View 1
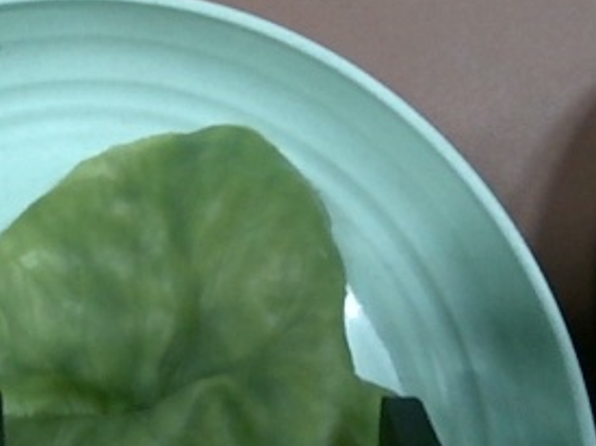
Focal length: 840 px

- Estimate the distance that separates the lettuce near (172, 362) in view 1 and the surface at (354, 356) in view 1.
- About 1.7 inches.
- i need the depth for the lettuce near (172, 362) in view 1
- About 6.5 inches.
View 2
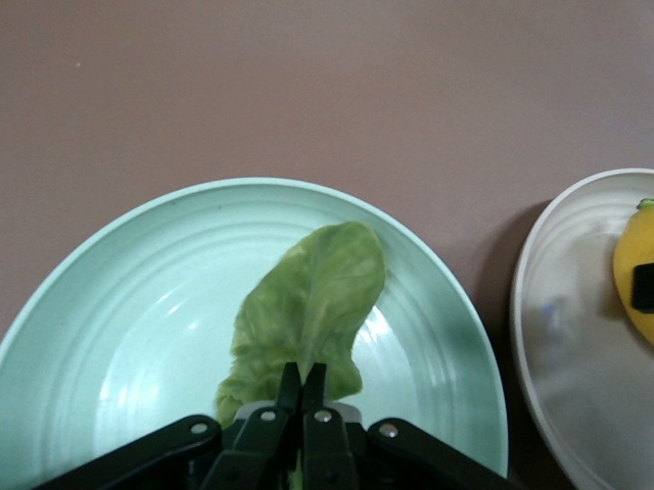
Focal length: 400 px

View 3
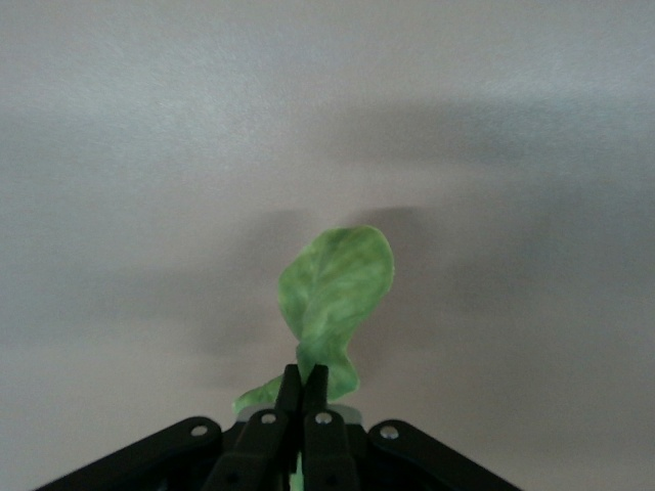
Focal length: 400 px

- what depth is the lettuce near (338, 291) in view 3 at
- About 6.6 inches.
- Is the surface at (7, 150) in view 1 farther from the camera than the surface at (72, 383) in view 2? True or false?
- True.
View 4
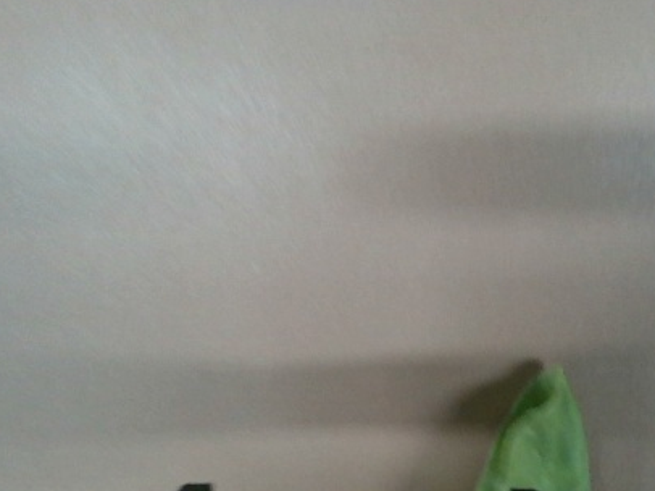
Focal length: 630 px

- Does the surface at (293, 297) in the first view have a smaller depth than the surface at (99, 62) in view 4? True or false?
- True.
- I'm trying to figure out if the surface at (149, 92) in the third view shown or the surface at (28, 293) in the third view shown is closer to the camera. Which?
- The surface at (149, 92) in the third view shown.
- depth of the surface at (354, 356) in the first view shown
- About 7.5 inches.
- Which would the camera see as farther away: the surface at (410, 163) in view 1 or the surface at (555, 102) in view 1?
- The surface at (555, 102) in view 1.
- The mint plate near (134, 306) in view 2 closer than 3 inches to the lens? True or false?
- False.
